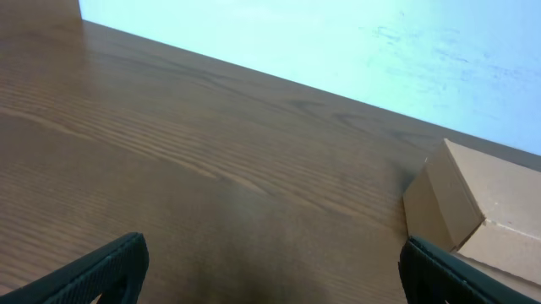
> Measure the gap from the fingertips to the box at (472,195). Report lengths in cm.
22.5
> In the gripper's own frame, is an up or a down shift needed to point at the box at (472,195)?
down
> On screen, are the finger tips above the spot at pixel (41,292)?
yes
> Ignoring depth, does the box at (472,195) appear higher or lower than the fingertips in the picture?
higher
